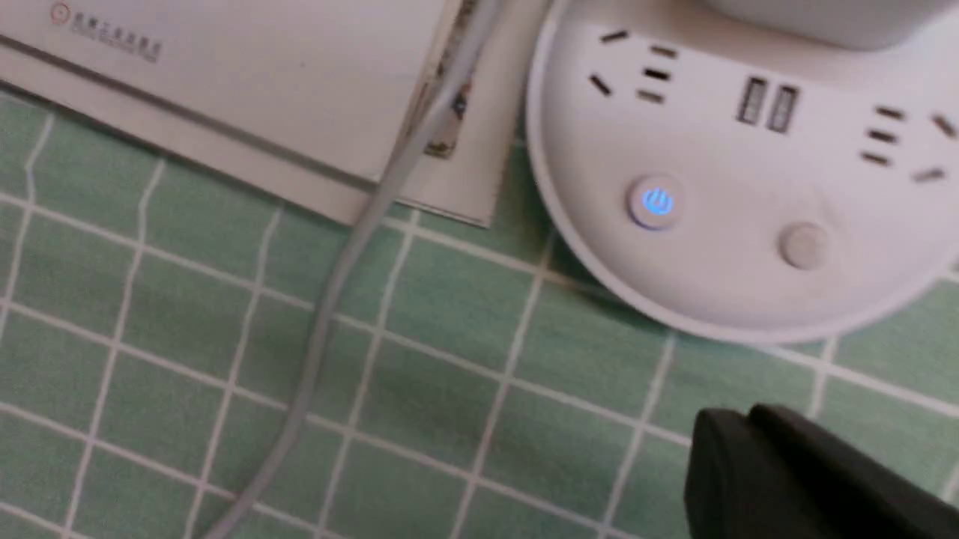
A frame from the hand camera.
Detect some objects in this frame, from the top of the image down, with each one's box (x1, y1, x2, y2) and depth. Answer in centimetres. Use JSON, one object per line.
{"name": "white round device", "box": [527, 0, 959, 342], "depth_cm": 19.2}
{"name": "gray cable", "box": [203, 0, 502, 539], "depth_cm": 19.9}
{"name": "white book", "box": [0, 0, 545, 225], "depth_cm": 20.0}

